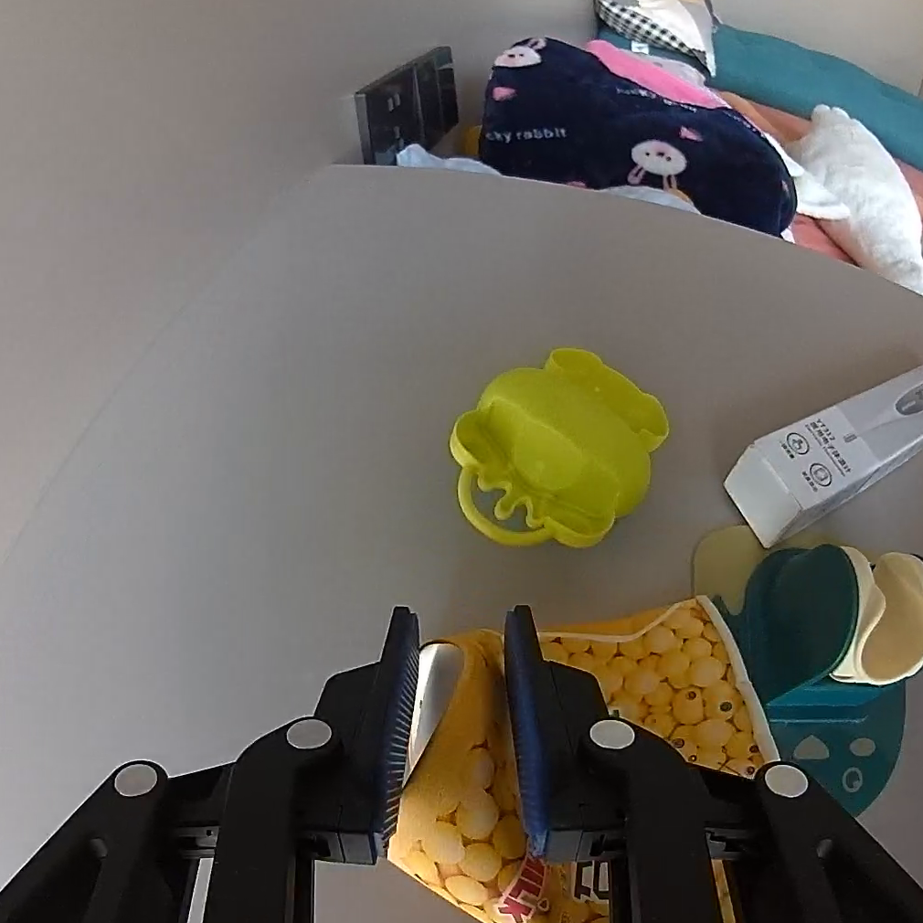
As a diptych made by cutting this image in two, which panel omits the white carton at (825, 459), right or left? left
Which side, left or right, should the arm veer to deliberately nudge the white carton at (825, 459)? right
